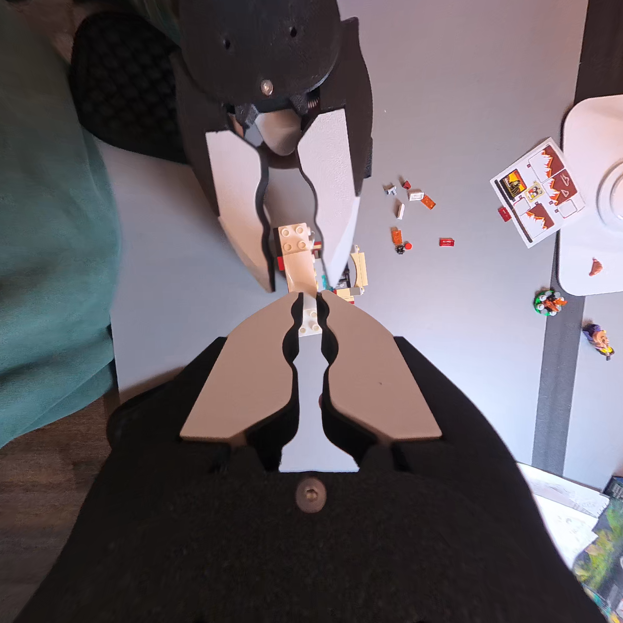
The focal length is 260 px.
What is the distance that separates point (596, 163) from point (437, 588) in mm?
471

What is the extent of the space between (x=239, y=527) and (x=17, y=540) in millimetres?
2118

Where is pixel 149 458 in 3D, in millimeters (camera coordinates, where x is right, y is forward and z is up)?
(-37, 59, -33)

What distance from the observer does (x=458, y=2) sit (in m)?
0.285

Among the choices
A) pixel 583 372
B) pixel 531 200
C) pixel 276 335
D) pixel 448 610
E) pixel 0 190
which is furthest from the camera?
pixel 583 372

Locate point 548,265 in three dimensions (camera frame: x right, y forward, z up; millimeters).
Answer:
(299, 330, 58)

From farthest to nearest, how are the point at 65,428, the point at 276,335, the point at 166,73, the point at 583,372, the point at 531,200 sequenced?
the point at 65,428, the point at 583,372, the point at 531,200, the point at 166,73, the point at 276,335

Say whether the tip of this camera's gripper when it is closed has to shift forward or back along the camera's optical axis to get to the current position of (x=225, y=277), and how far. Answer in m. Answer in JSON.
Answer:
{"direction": "forward", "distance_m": 0.181}

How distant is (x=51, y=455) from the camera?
1185 mm

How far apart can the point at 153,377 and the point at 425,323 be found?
36.1cm

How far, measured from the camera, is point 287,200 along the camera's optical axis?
313 millimetres

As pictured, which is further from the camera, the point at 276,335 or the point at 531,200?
the point at 531,200

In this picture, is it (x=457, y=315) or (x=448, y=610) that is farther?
(x=457, y=315)

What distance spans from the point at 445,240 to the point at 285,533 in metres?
0.348

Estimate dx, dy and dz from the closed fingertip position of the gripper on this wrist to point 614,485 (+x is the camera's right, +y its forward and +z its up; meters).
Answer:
(0.430, 0.226, -0.254)

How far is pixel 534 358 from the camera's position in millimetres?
348

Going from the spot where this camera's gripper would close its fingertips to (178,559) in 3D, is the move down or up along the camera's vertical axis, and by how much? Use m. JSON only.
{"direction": "down", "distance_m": 0.048}

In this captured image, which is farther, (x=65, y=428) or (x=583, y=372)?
(x=65, y=428)

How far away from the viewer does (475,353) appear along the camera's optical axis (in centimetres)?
34.6

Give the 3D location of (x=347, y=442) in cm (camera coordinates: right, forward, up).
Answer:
(1.0, 7.2, -3.6)

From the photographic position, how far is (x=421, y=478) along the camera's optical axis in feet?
0.172

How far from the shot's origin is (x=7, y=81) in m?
0.211

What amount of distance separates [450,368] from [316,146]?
0.325m

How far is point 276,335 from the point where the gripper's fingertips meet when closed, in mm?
52

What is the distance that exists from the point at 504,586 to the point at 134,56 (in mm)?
437

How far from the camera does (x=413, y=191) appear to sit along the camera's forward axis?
0.314 meters

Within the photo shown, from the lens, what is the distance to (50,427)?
116.5cm
